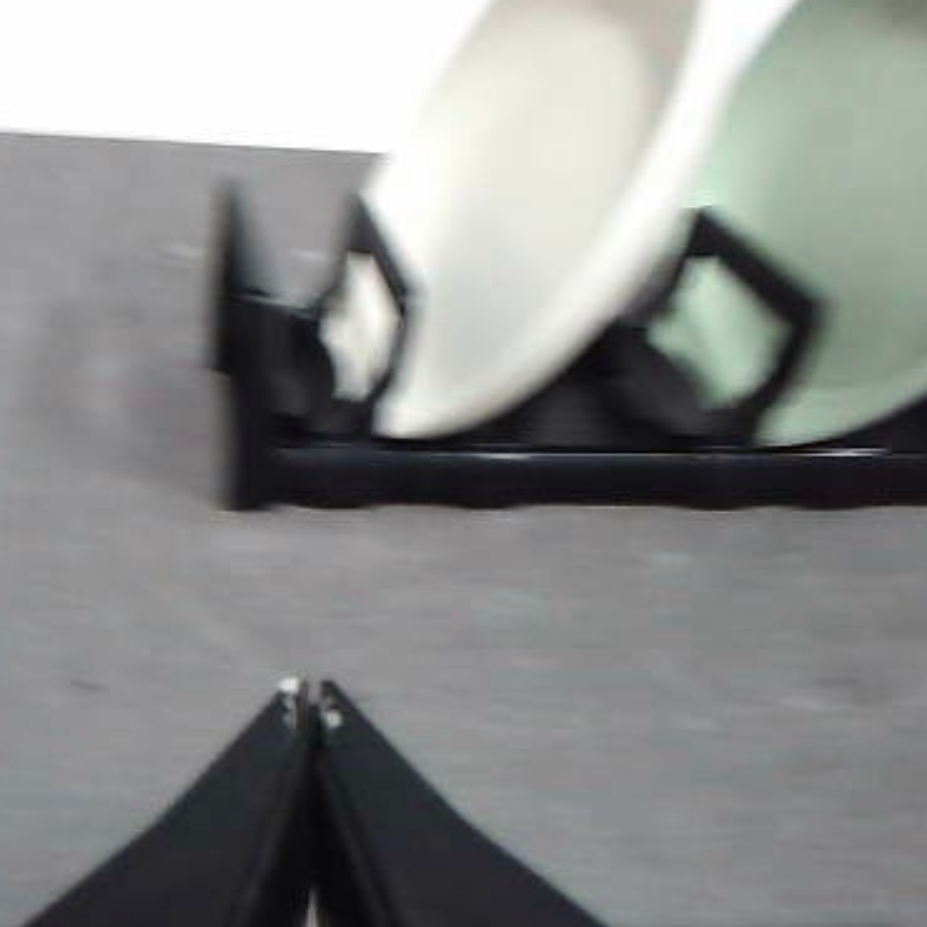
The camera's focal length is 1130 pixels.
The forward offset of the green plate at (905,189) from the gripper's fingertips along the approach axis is 31.7 cm.
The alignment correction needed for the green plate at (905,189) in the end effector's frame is 21.9 cm to the right and 2.8 cm up.
